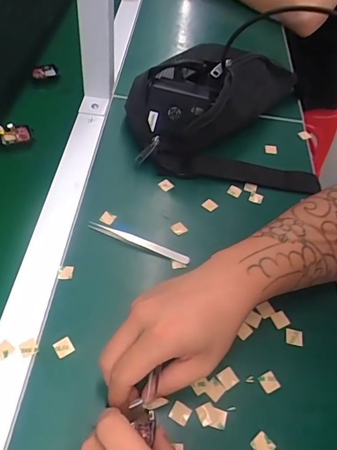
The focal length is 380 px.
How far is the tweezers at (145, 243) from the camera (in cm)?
42.4
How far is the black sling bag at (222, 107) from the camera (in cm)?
52.8
